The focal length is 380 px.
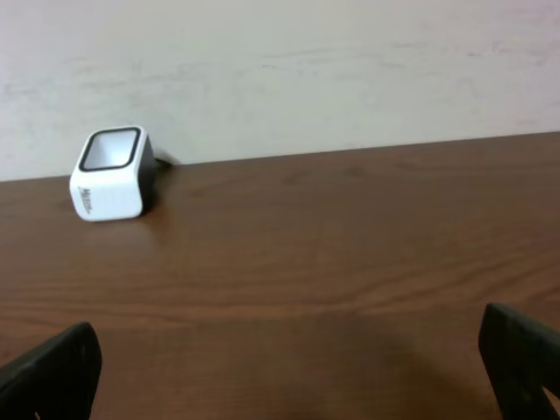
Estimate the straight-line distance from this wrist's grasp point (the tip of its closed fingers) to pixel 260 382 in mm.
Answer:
196

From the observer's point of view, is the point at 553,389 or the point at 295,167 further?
the point at 295,167

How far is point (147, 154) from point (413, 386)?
0.417 m

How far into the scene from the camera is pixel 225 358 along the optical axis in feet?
0.946

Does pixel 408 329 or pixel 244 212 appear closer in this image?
pixel 408 329

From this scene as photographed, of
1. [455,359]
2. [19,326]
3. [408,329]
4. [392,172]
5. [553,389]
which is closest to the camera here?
[553,389]

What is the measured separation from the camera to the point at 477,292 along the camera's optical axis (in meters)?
0.322

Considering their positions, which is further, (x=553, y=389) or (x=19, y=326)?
(x=19, y=326)

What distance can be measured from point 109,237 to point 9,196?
0.250m

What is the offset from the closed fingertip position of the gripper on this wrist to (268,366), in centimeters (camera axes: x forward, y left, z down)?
(18.4, 0.7, 8.1)

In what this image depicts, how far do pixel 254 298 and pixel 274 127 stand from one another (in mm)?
315

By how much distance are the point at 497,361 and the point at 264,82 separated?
513 millimetres

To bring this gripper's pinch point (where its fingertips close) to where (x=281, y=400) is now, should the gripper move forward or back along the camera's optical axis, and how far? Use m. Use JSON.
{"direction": "forward", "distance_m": 0.161}

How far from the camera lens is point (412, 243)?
0.388 metres

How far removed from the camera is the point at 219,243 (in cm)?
42.0

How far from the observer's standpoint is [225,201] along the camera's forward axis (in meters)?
0.501

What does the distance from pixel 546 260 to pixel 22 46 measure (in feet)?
2.271

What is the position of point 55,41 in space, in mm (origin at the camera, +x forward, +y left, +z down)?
(522, 314, -236)

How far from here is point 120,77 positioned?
0.545 metres

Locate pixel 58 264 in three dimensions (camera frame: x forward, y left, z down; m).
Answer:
(0.414, 0.244, 0.060)

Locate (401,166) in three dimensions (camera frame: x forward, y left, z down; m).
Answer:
(0.540, -0.174, -0.062)

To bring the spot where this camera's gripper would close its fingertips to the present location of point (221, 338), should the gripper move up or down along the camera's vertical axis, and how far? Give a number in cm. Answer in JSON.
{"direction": "down", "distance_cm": 7.0}

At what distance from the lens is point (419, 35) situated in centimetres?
51.1

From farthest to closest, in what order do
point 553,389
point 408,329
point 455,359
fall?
1. point 408,329
2. point 455,359
3. point 553,389

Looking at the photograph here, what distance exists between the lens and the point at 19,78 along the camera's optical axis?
0.548 metres

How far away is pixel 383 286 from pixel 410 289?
0.023 metres

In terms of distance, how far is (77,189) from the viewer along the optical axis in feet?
1.501
